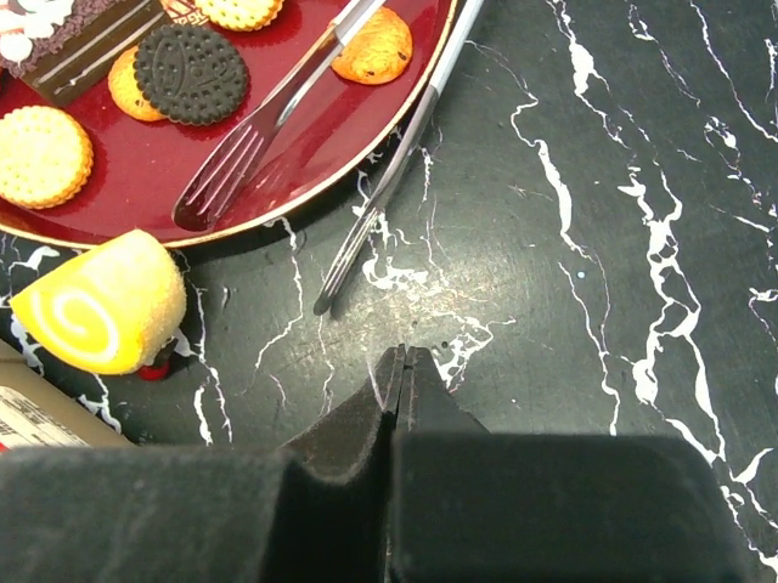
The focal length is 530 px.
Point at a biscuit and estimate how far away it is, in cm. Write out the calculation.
Position in the image: (35, 154)
Edges: (0, 120), (74, 194)
Size in pixels = sqrt((74 - 0)**2 + (194 - 120)**2) = 105 px
Physical size ~ 4.8 cm
Distance from the camera = focal length * physical size / size in pixels = 530 * 4.8 / 105 = 24.2 cm
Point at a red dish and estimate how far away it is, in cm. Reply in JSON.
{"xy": [150, 154], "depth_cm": 25.8}
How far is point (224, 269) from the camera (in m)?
0.26
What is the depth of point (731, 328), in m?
0.26
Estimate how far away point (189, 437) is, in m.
0.25
